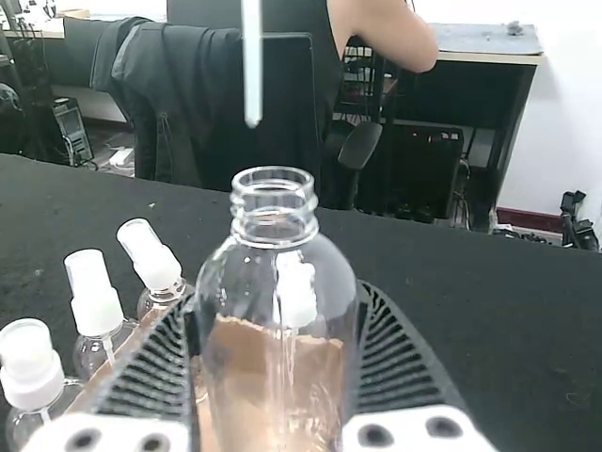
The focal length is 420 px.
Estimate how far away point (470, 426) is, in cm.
7.6
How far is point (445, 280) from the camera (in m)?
0.383
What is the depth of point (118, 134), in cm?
219.5
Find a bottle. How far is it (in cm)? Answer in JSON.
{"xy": [277, 298], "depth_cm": 10.5}
